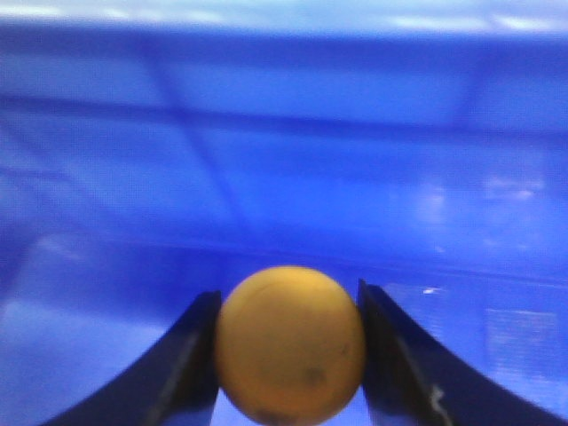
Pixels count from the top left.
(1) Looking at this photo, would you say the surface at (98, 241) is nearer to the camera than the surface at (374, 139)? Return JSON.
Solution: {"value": false}
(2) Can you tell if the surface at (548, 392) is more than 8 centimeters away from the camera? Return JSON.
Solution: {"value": true}
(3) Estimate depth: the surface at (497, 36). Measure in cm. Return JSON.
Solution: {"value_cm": 8.1}
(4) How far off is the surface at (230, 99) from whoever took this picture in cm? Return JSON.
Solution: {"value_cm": 11.0}
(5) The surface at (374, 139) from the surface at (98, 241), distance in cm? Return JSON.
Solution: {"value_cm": 18.1}
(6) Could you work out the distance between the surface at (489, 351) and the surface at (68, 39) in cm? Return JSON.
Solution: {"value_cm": 20.2}
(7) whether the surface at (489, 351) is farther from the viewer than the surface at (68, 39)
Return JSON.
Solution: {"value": true}
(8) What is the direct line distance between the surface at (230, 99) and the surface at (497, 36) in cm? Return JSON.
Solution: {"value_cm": 6.0}
